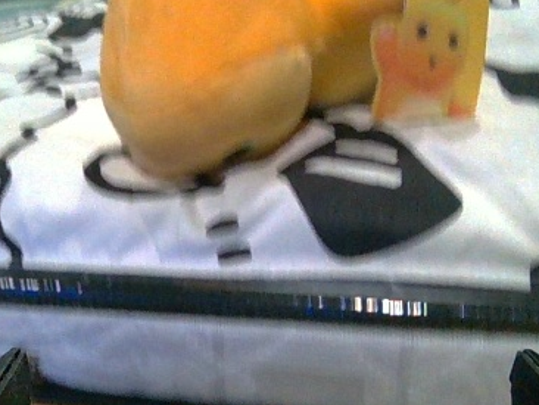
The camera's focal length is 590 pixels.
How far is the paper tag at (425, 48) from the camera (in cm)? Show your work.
Actual size ≈ 5.8 cm
Edges: (371, 48), (485, 48)
Size in the image = 485 - 371 = 114 px
Distance = focal length × actual size / size in the image = 590 × 5.8 / 114 = 30.0 cm
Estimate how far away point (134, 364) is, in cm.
29.2
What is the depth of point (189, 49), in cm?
25.6
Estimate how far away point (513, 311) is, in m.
0.231
